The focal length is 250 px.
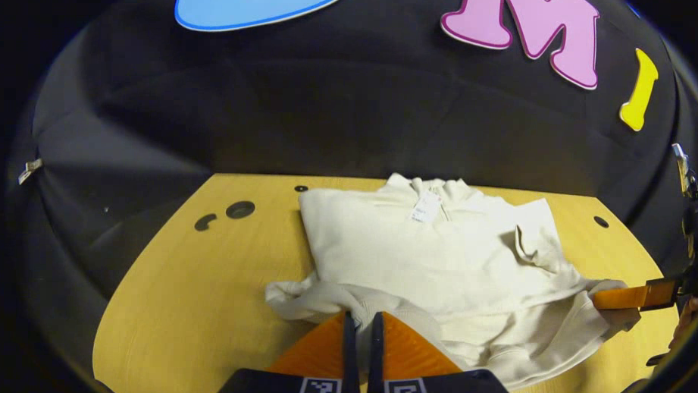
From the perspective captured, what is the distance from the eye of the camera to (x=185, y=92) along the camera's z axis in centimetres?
31.0

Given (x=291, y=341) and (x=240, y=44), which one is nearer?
(x=291, y=341)

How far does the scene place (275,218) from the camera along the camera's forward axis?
1.243 ft

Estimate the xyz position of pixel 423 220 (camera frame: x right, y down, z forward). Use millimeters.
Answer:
(111, 40, 349)

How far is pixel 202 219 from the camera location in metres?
0.37

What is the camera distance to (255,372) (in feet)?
0.20

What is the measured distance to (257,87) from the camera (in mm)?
327

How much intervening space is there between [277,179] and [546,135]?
1.777 feet

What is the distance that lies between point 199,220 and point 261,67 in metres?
0.30

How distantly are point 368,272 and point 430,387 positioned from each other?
203mm

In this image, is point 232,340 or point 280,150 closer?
point 232,340

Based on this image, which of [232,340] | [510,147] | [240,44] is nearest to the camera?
[232,340]

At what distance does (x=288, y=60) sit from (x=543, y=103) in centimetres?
41.8

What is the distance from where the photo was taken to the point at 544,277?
0.23 meters

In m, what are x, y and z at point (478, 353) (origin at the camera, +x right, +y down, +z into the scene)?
(0.125, 0.174, 0.165)

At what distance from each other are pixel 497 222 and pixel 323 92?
0.36 metres

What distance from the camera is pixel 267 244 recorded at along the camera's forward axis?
326 millimetres

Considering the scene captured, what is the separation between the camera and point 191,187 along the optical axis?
48.9 cm

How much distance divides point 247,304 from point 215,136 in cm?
34.5

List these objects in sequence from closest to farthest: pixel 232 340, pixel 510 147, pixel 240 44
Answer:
pixel 232 340
pixel 240 44
pixel 510 147

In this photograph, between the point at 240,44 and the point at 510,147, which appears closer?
the point at 240,44

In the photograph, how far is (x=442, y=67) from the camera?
0.937ft

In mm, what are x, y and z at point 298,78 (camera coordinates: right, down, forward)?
(-78, -200, 318)
